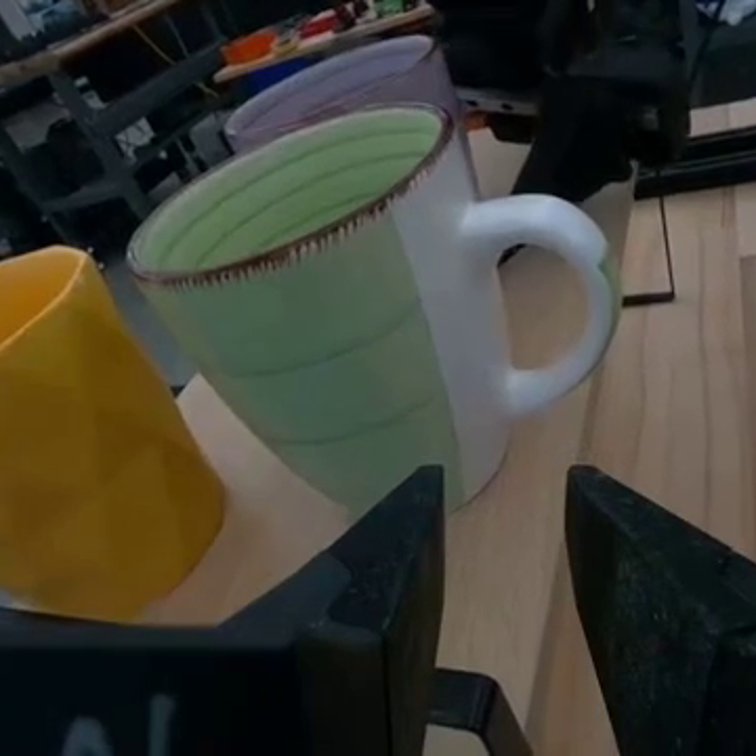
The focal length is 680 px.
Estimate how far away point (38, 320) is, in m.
0.168
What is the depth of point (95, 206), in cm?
354.2
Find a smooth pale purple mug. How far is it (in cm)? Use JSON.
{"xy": [391, 72], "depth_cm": 30.8}
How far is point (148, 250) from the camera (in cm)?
16.8
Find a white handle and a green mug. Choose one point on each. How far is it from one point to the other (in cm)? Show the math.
White handle: at (530, 219), depth ~ 15.7 cm
Green mug: at (316, 255), depth ~ 13.8 cm
Offset in the image plane ~ 4.7 cm
Depth offset = 15.7 - 13.8 = 1.9 cm
Straight-line distance = sqrt(offset in the image plane**2 + depth offset**2) = sqrt(4.7**2 + 1.9**2) = 5.1 cm
